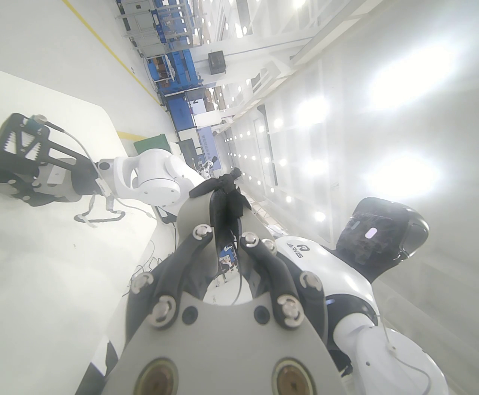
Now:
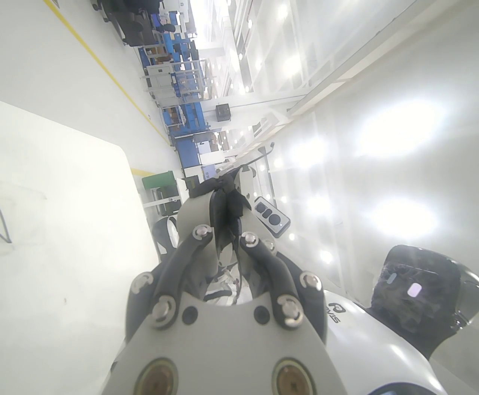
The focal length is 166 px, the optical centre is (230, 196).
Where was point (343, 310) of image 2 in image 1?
[308, 249]
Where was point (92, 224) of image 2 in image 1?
hidden
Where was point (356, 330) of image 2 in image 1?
[314, 263]
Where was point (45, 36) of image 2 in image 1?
out of view
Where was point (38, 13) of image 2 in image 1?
out of view
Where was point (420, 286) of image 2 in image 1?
[375, 230]
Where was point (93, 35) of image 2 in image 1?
out of view
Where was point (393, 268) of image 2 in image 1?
[358, 217]
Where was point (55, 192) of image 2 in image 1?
hidden
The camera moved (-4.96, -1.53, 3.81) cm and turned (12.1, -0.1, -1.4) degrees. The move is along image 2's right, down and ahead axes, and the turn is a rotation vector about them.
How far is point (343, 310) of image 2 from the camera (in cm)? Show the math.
Match in image 1: (308, 249)
Lens distortion: small
Without the rotation = (308, 249) rotated by (-12.1, 0.1, 1.4) degrees = (314, 293)
Shift in x = 314 - 343 = -29 px
Pixels from centre = 314 - 230 = 84 px
Depth = (focal length · move right - pixels from centre · move ahead) / shift = (166 · (-4.96) - 84 · 3.81) / (-29) = (-823.36 - 320.04) / (-29) = -1143.4 / (-29) = 39.4 cm
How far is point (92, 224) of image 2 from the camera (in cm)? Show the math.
Match in image 1: hidden, so can't triangulate
Depth by eye ≈ 45.7 cm
